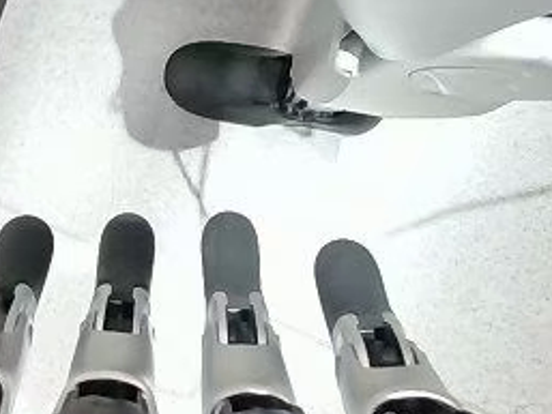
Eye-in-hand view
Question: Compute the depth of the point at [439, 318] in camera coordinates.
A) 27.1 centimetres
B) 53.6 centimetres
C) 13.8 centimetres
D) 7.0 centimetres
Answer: B)

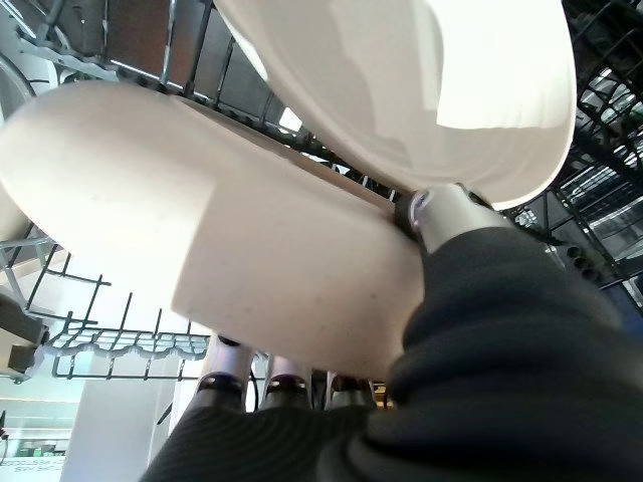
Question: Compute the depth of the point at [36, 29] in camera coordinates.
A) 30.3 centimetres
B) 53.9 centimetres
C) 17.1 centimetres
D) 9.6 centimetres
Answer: C)

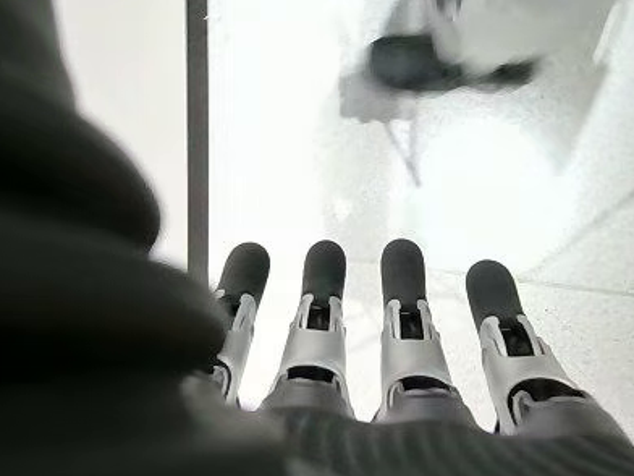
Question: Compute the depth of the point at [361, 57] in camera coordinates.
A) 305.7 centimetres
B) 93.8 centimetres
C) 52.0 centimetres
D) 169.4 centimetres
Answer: C)

